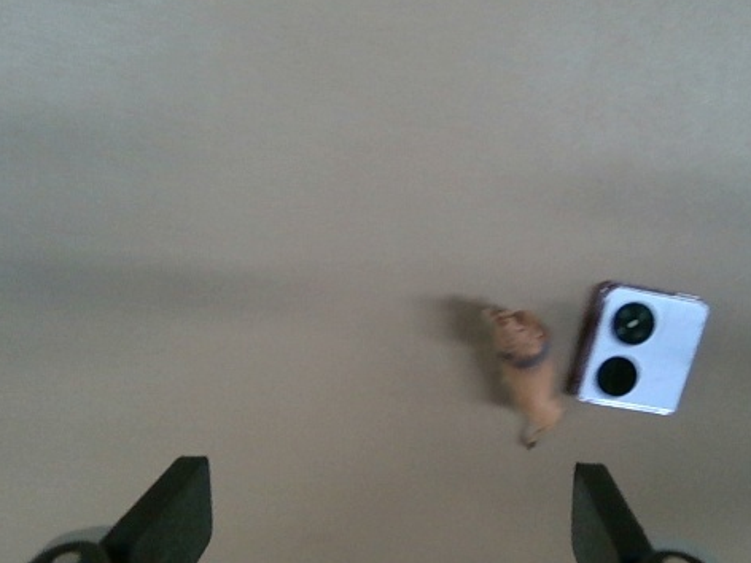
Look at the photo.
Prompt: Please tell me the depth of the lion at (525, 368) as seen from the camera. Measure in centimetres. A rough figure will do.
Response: ~37 cm.

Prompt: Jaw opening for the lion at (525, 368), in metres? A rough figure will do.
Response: ~0.03 m.

